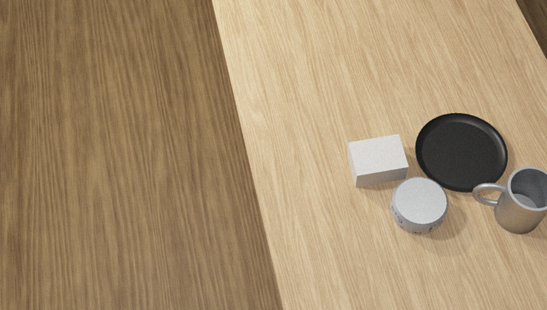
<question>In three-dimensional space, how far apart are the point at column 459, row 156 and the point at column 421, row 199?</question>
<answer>4.8 inches</answer>
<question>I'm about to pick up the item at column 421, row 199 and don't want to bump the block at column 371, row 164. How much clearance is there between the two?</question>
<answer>0.5 inches</answer>
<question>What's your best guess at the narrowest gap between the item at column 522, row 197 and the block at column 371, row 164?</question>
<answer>4.0 inches</answer>
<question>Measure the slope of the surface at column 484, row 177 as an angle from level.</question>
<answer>1°</answer>
